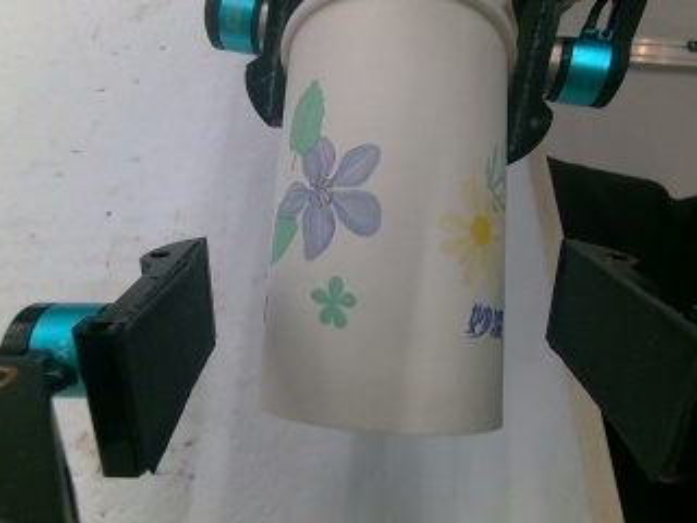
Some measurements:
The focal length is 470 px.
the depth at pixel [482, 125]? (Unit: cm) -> roughly 9.9 centimetres
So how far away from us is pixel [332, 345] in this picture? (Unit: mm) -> roughly 92 millimetres
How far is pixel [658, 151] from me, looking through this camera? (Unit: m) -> roughly 0.895 metres
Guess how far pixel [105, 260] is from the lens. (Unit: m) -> roughly 0.208 metres
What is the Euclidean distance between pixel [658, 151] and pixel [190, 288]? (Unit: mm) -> roughly 1033 millimetres
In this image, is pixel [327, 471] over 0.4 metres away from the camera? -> nope
